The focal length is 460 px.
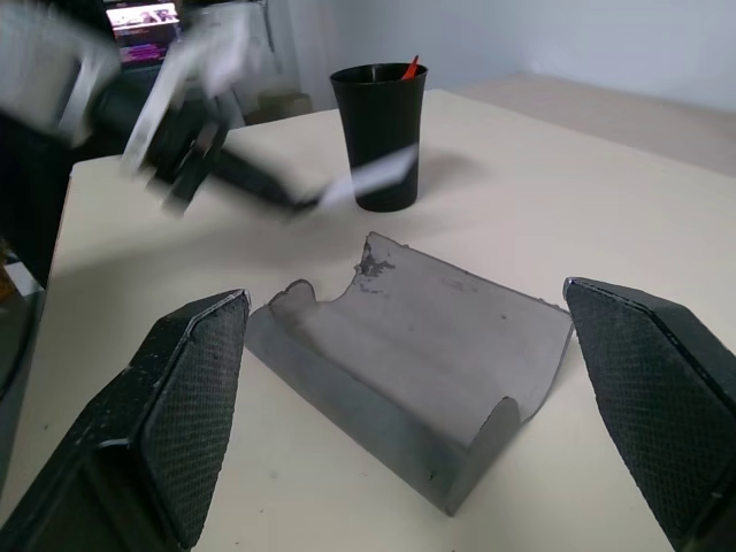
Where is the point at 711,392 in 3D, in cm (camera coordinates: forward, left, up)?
(6.0, -4.7, -1.6)

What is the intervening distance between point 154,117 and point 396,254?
0.163 m

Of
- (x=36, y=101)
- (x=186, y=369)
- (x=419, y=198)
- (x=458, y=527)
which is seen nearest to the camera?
(x=186, y=369)

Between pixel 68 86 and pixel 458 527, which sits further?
pixel 68 86

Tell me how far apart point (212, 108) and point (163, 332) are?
0.220 meters

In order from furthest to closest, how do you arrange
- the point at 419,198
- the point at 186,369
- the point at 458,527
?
the point at 419,198, the point at 458,527, the point at 186,369

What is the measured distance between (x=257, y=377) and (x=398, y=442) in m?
0.103

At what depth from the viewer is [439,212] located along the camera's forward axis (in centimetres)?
40.7

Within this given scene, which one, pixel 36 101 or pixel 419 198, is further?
pixel 419 198

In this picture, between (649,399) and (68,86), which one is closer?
(649,399)

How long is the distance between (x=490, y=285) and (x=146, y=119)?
0.682 ft

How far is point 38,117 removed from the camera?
0.799 feet

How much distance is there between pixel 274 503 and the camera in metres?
0.199

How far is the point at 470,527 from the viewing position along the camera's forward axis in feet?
0.597

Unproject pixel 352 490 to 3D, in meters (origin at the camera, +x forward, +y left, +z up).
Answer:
(0.201, 0.005, -0.096)

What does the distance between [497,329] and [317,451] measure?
0.118 metres

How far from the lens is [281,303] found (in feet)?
0.920

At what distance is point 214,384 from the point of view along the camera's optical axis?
78 millimetres

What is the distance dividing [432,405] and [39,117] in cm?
26.1

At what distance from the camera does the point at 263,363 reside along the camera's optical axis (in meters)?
0.263

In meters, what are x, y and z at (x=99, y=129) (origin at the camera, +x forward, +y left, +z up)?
(0.265, 0.156, 0.087)

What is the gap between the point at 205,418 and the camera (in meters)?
0.074

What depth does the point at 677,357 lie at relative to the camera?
0.066 metres
